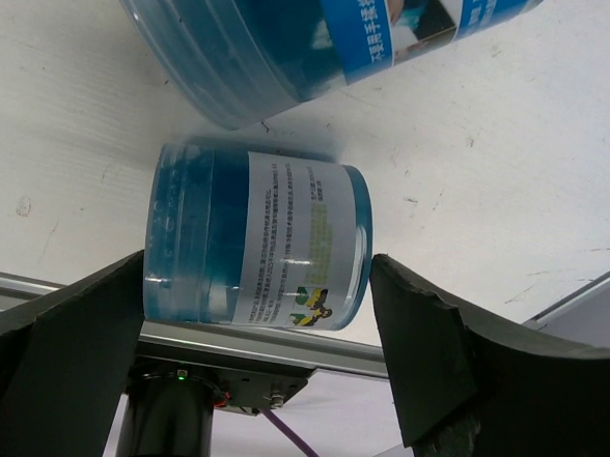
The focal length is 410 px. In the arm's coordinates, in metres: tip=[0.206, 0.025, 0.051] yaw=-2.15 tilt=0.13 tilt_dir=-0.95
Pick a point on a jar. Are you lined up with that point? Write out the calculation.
Jar: at (260, 237)
Going straight down, the gripper lands at: (261, 260)
Error right in the picture ~ 0.001 m
Error up in the picture ~ 0.024 m
Picture right, in the arm's axes = (cos(yaw), sin(yaw)) = (cos(-2.15), sin(-2.15)) = (-0.547, -0.837)
Picture up, in the arm's axes = (-sin(yaw), cos(yaw)) = (0.837, -0.547)
Move = error right * picture right + error up * picture up = 0.001 * (-0.547, -0.837) + 0.024 * (0.837, -0.547) = (0.020, -0.014) m
Goal = tip + move = (0.206, 0.025) + (0.020, -0.014) = (0.226, 0.011) m
Length of the move = sqrt(0.020**2 + (-0.014)**2) = 0.024 m
Lined up (within 0.02 m)? 0.024 >= 0.02, so no
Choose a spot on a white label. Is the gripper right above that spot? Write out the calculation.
White label: at (300, 250)
Going straight down, the gripper lands at: (261, 260)
Error right in the picture ~ 0.013 m
Error up in the picture ~ 0.020 m
Picture right, in the arm's axes = (cos(yaw), sin(yaw)) = (cos(-2.15), sin(-2.15)) = (-0.547, -0.837)
Picture up, in the arm's axes = (-sin(yaw), cos(yaw)) = (0.837, -0.547)
Move = error right * picture right + error up * picture up = 0.013 * (-0.547, -0.837) + 0.020 * (0.837, -0.547) = (0.010, -0.022) m
Goal = tip + move = (0.206, 0.025) + (0.010, -0.022) = (0.216, 0.003) m
Length of the move = sqrt(0.010**2 + (-0.022)**2) = 0.024 m
Lined up (within 0.02 m)? 0.024 >= 0.02, so no
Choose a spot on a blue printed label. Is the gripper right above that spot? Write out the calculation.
Blue printed label: at (392, 11)
Going straight down, the gripper lands at: (261, 260)
Error right in the picture ~ 0.024 m
Error up in the picture ~ 0.093 m
Picture right, in the arm's axes = (cos(yaw), sin(yaw)) = (cos(-2.15), sin(-2.15)) = (-0.547, -0.837)
Picture up, in the arm's axes = (-sin(yaw), cos(yaw)) = (0.837, -0.547)
Move = error right * picture right + error up * picture up = 0.024 * (-0.547, -0.837) + 0.093 * (0.837, -0.547) = (0.065, -0.071) m
Goal = tip + move = (0.206, 0.025) + (0.065, -0.071) = (0.271, -0.046) m
Length of the move = sqrt(0.065**2 + (-0.071)**2) = 0.096 m
Lined up (within 0.02 m)? 0.096 >= 0.02, so no
